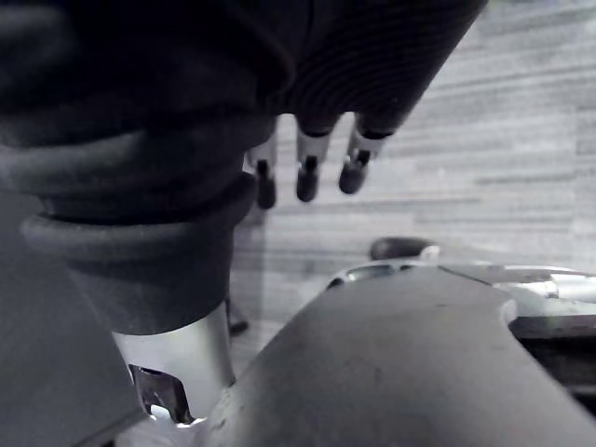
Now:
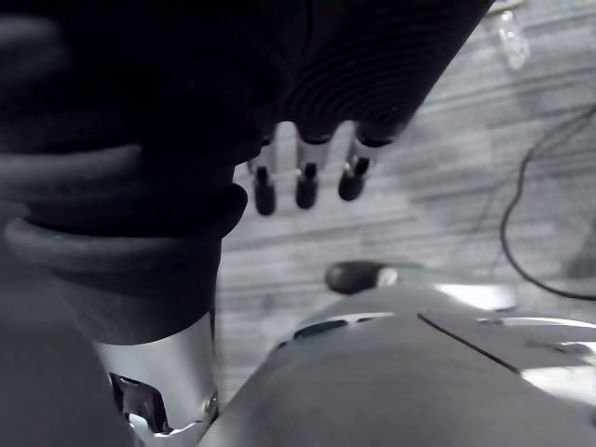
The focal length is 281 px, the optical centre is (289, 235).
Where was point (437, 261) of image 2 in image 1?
[495, 247]
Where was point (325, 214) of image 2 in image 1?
[379, 187]
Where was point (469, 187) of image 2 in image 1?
[547, 172]
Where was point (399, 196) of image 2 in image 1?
[463, 175]
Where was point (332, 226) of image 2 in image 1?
[385, 200]
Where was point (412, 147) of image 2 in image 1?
[487, 123]
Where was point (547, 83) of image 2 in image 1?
out of view
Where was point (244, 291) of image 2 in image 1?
[288, 254]
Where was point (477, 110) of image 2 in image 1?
[569, 87]
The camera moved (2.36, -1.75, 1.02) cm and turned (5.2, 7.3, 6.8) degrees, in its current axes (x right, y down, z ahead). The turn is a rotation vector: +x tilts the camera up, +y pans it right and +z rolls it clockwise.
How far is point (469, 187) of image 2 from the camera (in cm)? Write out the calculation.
Same point in image 1: (547, 172)
Lens distortion: small
Without the rotation = (547, 172) rotated by (-5.2, -7.3, -6.8) degrees = (477, 178)
Shift in y = 178 - 187 = -9 px, too small to triangulate
Estimated depth ≈ 49.7 cm
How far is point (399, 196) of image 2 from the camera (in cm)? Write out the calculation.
Same point in image 1: (463, 175)
Lens distortion: small
Without the rotation = (463, 175) rotated by (-5.2, -7.3, -6.8) degrees = (408, 188)
Shift in x = 408 - 399 = 9 px, too small to triangulate
Estimated depth ≈ 53.3 cm
